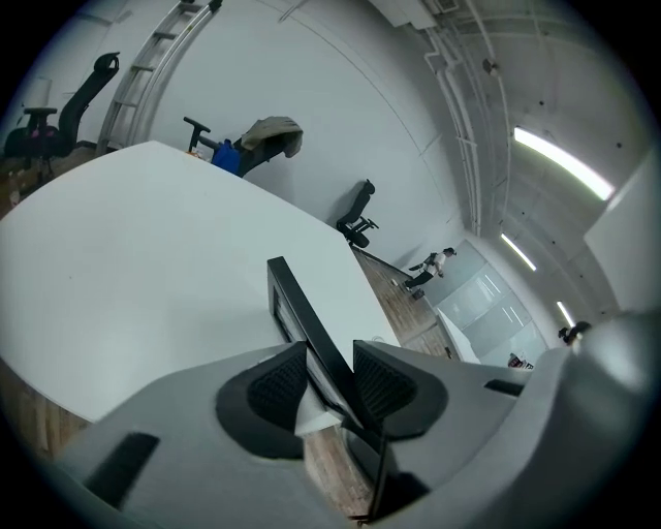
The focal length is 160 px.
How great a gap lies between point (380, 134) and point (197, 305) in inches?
98.85

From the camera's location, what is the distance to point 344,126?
151.8 cm

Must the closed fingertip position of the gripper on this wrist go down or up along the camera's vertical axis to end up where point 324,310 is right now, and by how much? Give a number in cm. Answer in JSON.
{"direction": "down", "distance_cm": 3.4}

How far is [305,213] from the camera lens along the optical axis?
1.870ft

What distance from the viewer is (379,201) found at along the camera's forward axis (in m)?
2.524

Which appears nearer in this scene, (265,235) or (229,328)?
(229,328)

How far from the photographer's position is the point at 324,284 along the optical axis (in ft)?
1.134

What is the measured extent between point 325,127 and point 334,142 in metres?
0.206

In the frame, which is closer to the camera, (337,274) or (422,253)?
(337,274)

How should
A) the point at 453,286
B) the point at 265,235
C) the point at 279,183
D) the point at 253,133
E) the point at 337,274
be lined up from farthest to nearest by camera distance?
the point at 453,286, the point at 279,183, the point at 253,133, the point at 337,274, the point at 265,235

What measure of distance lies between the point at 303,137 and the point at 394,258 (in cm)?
341.0

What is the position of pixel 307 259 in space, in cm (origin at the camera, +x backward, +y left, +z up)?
(-37.0, 5.3, 1.1)

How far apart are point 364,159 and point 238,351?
2422 mm

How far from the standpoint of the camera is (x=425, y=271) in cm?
337.6

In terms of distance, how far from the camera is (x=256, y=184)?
1.710 meters

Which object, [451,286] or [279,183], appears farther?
[451,286]

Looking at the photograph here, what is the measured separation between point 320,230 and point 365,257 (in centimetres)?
288.8

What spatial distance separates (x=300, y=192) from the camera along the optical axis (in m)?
1.997

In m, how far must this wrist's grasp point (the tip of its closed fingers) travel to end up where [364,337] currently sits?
0.224

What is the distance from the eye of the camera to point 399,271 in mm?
4459

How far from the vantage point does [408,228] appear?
10.647 feet

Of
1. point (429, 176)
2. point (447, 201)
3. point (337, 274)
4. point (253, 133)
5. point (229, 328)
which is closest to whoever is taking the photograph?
point (229, 328)

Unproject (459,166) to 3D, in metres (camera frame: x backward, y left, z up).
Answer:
(-2.361, -2.683, 2.027)

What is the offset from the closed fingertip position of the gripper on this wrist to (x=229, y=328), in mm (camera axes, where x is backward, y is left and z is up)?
(-49, 126, -22)

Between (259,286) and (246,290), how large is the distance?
25 mm

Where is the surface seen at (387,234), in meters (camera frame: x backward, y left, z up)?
(-3.166, -1.238, 0.649)

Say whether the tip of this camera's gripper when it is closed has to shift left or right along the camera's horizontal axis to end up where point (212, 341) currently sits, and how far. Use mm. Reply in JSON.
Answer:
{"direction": "left", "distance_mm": 135}
